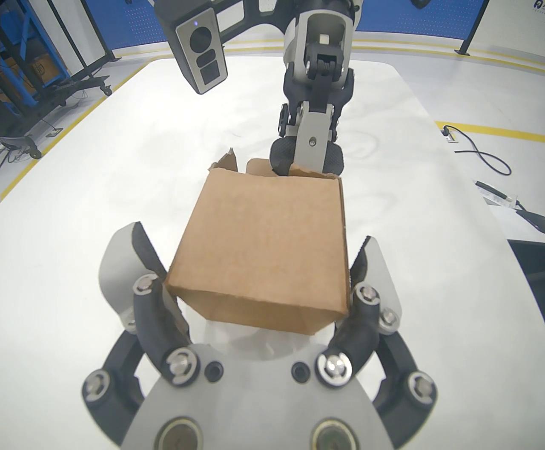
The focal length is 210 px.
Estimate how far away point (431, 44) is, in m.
2.15
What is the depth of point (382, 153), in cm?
26.1
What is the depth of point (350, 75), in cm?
14.0
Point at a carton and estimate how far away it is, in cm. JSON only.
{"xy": [264, 239], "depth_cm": 9.8}
